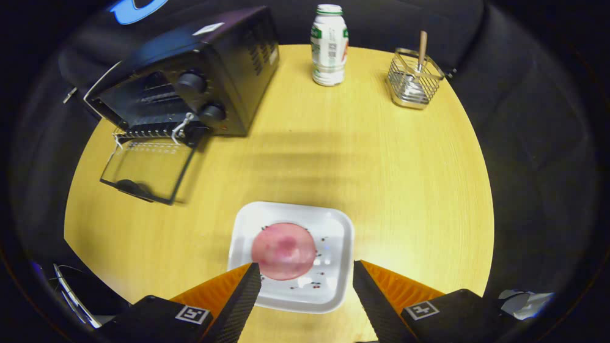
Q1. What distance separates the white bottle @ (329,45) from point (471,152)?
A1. 33.5cm

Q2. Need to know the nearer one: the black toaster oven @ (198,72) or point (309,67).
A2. the black toaster oven @ (198,72)

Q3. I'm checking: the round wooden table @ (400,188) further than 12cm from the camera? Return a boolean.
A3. true

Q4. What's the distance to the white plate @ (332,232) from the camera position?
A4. 24.7cm

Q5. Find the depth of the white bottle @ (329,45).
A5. 27.4cm

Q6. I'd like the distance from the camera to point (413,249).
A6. 22.7cm

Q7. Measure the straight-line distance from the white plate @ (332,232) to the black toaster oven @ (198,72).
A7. 27.5cm

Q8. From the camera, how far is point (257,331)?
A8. 18.9cm

